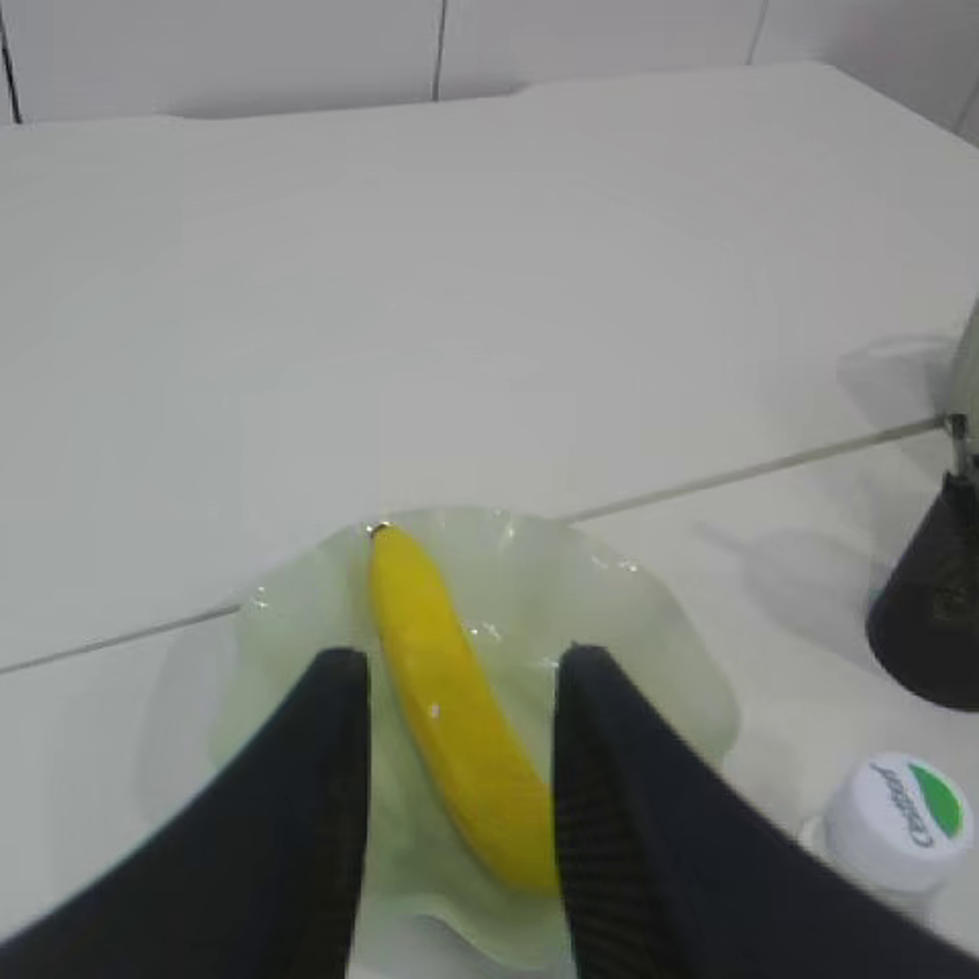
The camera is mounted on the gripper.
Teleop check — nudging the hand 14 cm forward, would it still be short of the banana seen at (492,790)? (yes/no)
yes
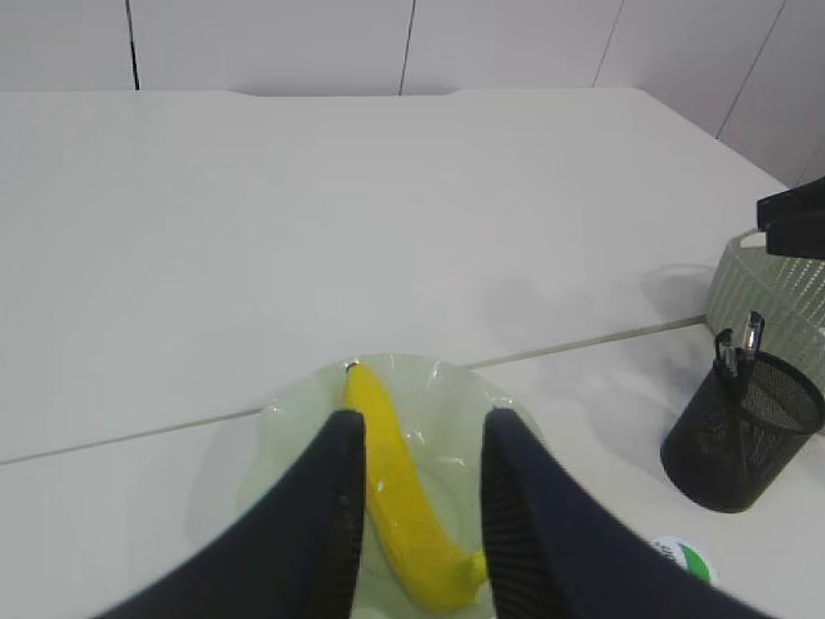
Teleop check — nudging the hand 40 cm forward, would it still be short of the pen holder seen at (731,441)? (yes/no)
no
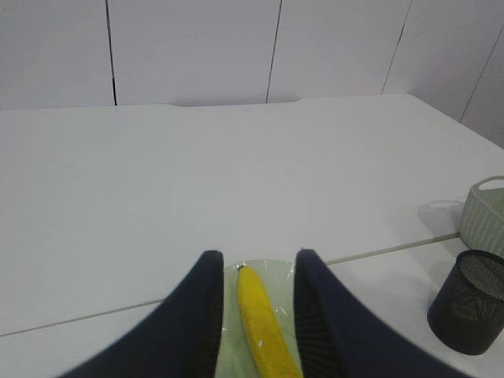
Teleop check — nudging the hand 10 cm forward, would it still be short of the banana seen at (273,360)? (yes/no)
yes
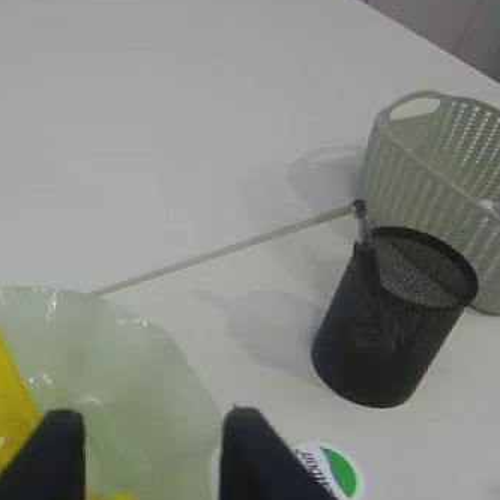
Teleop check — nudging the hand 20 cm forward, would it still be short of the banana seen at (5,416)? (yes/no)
yes
